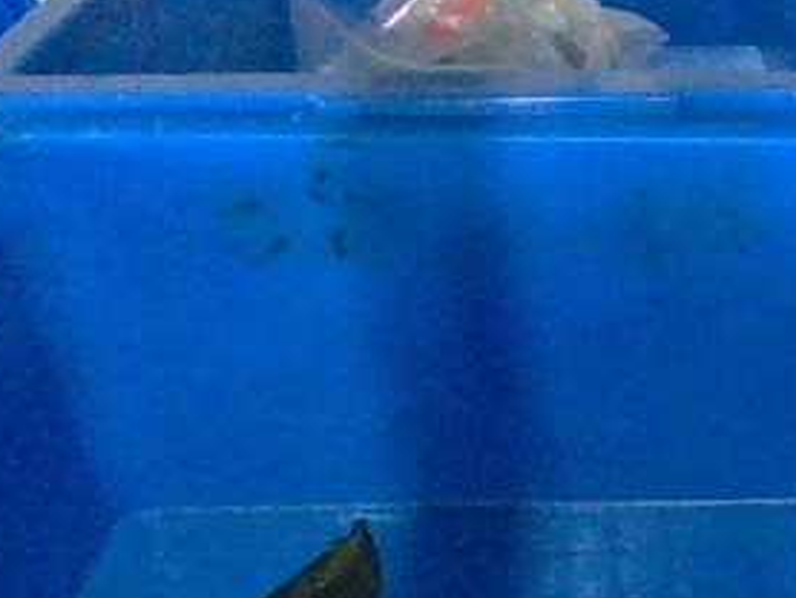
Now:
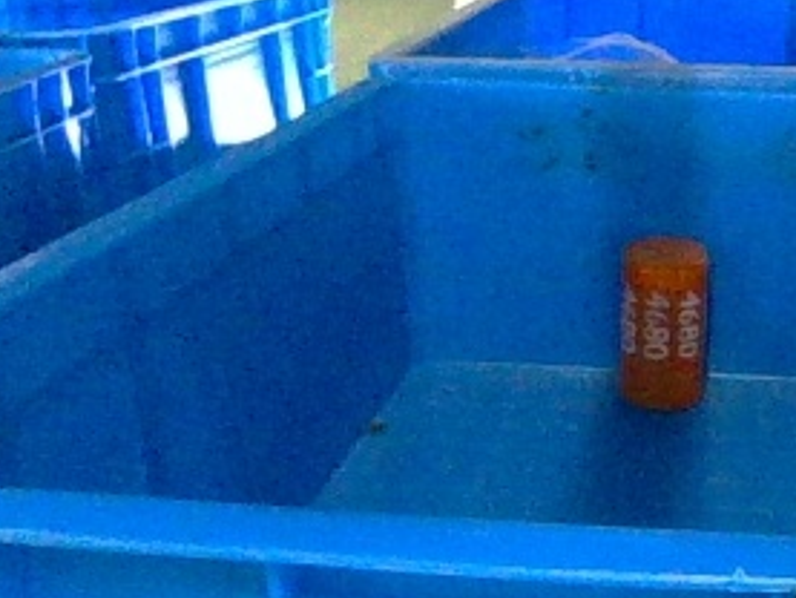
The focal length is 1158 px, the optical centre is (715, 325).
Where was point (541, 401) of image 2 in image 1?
hidden
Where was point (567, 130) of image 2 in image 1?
[295, 201]
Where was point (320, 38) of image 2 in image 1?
out of view
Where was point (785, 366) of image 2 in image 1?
[653, 487]
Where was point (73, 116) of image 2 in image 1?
out of view
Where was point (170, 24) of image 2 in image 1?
out of view
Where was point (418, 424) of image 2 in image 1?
out of view
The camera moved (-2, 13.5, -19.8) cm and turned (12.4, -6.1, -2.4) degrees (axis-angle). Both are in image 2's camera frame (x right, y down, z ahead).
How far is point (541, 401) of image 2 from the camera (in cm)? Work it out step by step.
Match in image 1: hidden, so can't triangulate
Depth by eye ~ 59.1 cm
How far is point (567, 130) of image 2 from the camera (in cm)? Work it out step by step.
Match in image 1: (295, 201)
Lens distortion: small
With the camera's turn undone = (295, 201) rotated by (-12.4, 6.1, 2.4) degrees = (431, 438)
Parallax in y = 438 - 130 = 308 px
Pixels from centre = 438 - 325 = 113 px
Depth = (focal length * move down - pixels from centre * move ahead) / parallax = (1158 * 13.5 - 113 * (-19.8)) / 308 = (15633 - (-2237.4)) / 308 = 17870.4 / 308 = 58.0 cm
